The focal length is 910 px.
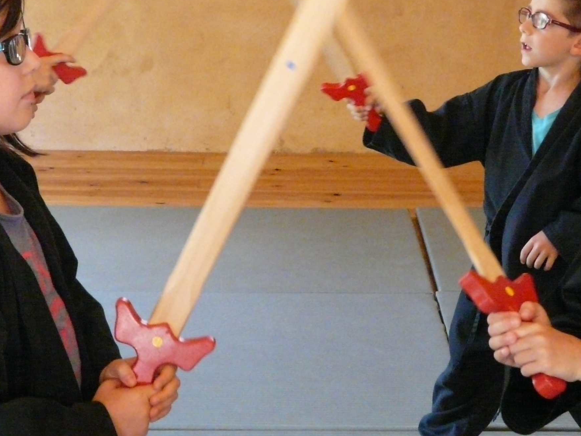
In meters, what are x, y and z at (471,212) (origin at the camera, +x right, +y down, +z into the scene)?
(0.85, -0.02, 4.28)

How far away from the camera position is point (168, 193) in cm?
467

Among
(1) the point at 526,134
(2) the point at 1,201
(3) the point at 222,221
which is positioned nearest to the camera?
(3) the point at 222,221

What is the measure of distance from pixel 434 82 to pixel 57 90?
2207mm

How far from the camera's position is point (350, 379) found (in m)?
2.73

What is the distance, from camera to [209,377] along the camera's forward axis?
2724mm

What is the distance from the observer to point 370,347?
2925 millimetres

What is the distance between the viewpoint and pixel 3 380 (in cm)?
115

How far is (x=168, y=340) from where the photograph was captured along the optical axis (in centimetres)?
118

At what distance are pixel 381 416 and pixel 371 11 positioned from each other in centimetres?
322

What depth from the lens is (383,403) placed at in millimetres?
2604

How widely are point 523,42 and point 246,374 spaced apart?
4.07 ft

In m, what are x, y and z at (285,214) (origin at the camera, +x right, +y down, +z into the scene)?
(-0.03, -0.02, 4.27)

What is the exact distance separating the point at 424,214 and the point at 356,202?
47 centimetres

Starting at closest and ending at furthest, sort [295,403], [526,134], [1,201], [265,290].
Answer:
1. [1,201]
2. [526,134]
3. [295,403]
4. [265,290]

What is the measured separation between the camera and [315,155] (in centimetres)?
552

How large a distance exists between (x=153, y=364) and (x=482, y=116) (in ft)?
4.50

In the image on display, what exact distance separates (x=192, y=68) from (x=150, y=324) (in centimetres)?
432

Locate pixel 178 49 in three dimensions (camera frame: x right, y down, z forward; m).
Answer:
(-0.65, -0.98, 5.33)

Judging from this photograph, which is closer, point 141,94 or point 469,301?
point 469,301

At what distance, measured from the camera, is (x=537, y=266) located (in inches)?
83.0

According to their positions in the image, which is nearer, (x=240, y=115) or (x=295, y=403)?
(x=295, y=403)
